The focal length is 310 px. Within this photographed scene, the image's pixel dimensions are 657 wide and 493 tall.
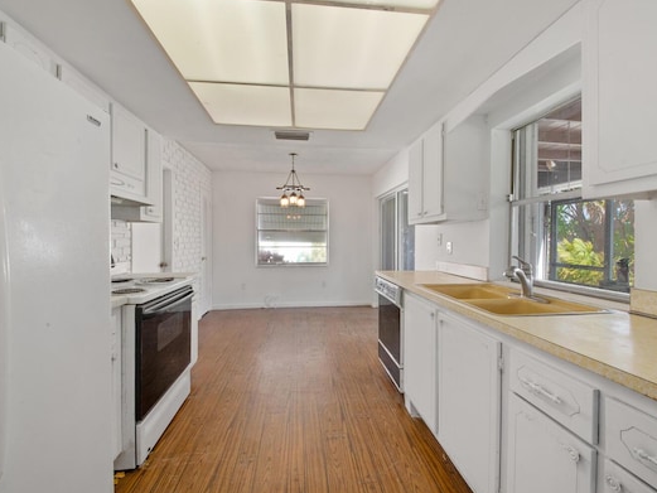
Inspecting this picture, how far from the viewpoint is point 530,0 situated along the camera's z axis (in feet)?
4.82

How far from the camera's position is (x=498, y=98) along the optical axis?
2126mm

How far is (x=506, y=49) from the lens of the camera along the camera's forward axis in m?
1.82

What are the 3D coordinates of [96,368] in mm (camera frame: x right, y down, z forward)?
(-769, 406, 1006)

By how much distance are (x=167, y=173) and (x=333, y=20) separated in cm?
287

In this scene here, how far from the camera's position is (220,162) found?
15.8 ft

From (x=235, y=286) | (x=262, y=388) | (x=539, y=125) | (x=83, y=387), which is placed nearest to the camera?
(x=83, y=387)

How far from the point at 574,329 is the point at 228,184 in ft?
17.5

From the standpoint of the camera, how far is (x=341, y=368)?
295 cm

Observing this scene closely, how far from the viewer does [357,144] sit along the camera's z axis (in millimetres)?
3642

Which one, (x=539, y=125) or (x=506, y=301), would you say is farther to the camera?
(x=539, y=125)

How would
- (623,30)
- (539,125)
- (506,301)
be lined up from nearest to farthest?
(623,30) → (506,301) → (539,125)

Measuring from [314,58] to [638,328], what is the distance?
211 cm

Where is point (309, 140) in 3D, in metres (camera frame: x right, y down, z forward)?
(-0.22, -1.20, 3.50)

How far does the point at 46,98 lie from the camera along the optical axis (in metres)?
0.80

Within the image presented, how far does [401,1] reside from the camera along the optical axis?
58.9 inches

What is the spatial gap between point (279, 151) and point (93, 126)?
10.7 feet

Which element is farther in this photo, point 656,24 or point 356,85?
point 356,85

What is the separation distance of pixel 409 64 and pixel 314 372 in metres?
2.59

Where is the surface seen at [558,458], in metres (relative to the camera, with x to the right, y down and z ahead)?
(0.69, 0.64, 0.92)

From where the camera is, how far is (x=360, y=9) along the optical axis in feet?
5.10

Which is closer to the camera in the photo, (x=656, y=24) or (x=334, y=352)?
(x=656, y=24)

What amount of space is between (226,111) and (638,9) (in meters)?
2.60
